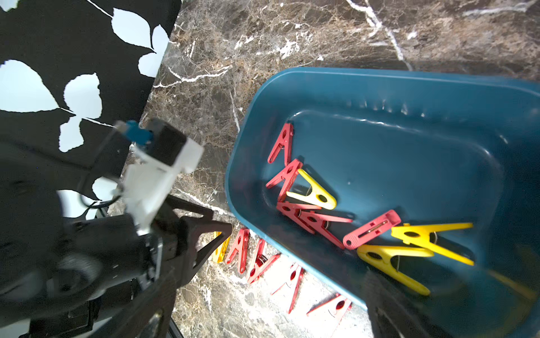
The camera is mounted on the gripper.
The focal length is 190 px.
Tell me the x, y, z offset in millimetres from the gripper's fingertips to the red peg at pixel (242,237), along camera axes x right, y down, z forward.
(-34, 32, 169)
